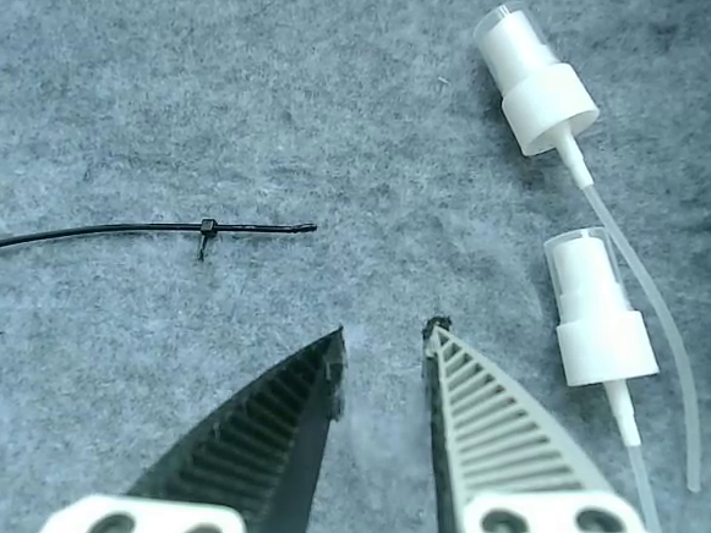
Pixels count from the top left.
What's the distance between the spray tops at (536, 81) and pixel (564, 105) (inches)? Return JSON. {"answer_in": 0.4}
If I'm looking through this camera, how far away is the spray tops at (536, 81) (inches)? Return JSON. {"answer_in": 6.0}
Depth of pixel (701, 346) from the viewer (inches)? Return JSON. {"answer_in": 6.1}
What's the length of the vector from pixel (350, 527) to pixel (499, 493) (inches)? Return JSON. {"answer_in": 3.5}
